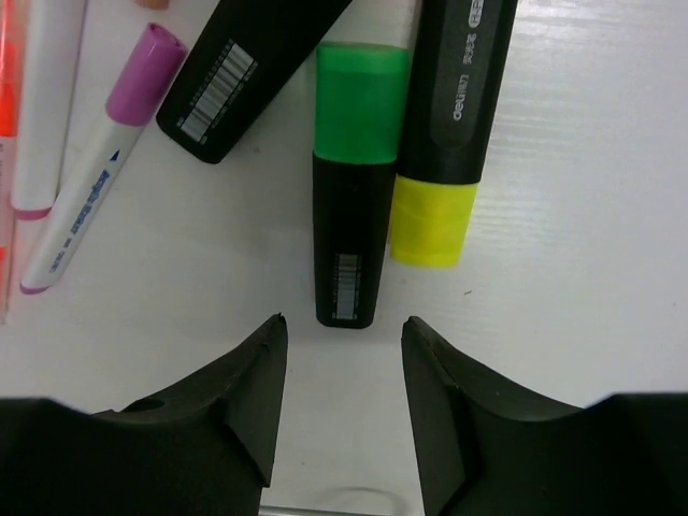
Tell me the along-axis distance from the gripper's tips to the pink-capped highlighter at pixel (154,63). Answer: Around 4.3 centimetres to go.
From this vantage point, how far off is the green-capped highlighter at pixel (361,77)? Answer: Maybe 11.8 centimetres.
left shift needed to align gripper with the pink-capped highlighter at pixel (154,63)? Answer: Yes
